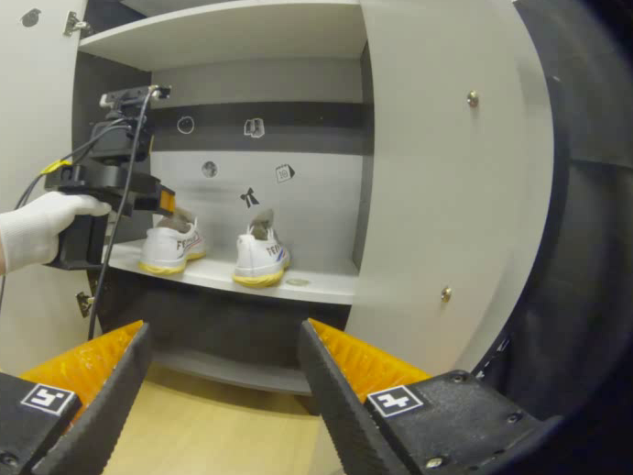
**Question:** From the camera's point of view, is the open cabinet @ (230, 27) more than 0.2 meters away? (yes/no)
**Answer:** Yes

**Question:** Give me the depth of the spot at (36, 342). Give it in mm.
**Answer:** Around 271 millimeters.

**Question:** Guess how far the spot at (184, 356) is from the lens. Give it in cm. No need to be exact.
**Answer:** It's roughly 46 centimeters from the lens.

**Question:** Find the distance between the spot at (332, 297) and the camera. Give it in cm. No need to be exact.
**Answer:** Somewhere near 39 centimeters.

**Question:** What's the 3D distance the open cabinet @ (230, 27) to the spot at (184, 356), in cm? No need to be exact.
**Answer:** Estimated: 65 centimeters.

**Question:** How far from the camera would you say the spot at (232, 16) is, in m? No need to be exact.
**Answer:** 0.29 meters or so.

